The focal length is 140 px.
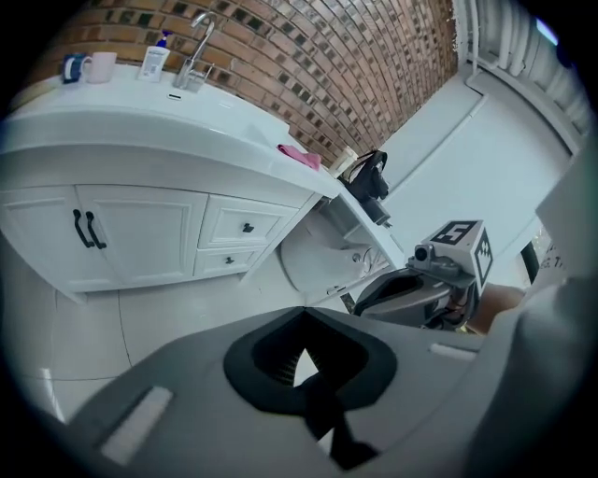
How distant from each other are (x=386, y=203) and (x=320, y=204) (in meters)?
0.63

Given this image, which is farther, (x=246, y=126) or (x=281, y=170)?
(x=246, y=126)

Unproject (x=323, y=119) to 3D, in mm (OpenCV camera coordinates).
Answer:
(143, -740, 732)

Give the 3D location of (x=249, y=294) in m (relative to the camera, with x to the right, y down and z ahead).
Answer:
(-0.330, 0.367, 0.830)

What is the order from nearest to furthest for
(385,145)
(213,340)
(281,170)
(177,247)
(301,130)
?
(213,340), (281,170), (177,247), (301,130), (385,145)

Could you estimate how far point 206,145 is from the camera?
178 mm

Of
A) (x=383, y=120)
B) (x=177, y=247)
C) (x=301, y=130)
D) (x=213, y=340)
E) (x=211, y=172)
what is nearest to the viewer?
(x=213, y=340)

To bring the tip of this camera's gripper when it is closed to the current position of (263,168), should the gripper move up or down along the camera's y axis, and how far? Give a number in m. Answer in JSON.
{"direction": "up", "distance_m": 0.198}

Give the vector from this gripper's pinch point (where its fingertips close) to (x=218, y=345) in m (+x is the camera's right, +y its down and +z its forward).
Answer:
(-0.048, 0.000, -0.057)

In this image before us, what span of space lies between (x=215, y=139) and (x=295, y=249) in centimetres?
90.9

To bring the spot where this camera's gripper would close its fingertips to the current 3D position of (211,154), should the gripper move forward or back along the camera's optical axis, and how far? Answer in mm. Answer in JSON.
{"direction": "forward", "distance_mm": 86}

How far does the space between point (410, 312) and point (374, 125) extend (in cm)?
139.5

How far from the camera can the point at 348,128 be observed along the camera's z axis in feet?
2.82

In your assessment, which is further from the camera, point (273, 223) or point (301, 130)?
point (301, 130)

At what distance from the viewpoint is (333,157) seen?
1.05 meters

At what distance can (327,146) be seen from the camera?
932 millimetres

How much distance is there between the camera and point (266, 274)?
1.01 meters

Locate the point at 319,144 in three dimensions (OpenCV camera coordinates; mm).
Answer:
(127, -655, 883)

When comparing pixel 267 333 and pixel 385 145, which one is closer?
pixel 267 333

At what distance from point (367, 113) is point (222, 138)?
116.2cm

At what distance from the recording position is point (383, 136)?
107.4 centimetres

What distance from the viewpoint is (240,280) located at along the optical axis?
0.84 m

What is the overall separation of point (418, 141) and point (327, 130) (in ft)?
3.02

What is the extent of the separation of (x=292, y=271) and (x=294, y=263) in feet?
0.23

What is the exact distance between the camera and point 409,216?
1.01 meters

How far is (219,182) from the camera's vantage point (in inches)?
10.87

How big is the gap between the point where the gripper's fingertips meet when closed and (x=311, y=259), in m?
0.85
